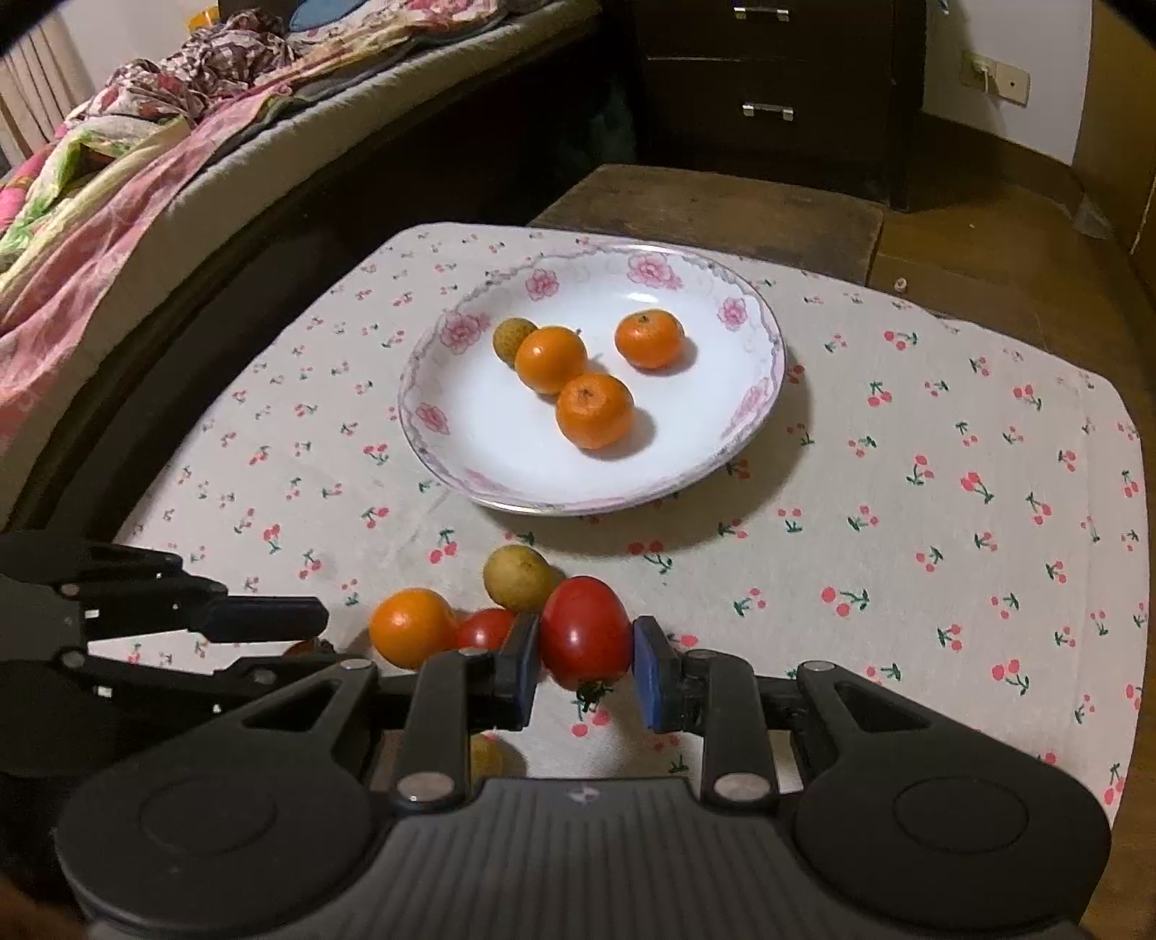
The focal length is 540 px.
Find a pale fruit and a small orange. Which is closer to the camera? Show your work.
Pale fruit: at (519, 579), depth ≈ 20.2 cm
Small orange: at (596, 406), depth ≈ 22.9 cm
Compare the depths: 20.2 < 22.9
Closer: pale fruit
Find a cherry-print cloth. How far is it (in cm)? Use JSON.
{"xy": [933, 520], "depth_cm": 20.1}
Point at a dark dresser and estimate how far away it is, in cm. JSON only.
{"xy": [808, 92], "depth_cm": 67.9}
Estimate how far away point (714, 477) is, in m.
0.237
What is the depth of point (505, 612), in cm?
19.8
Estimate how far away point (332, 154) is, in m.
0.406
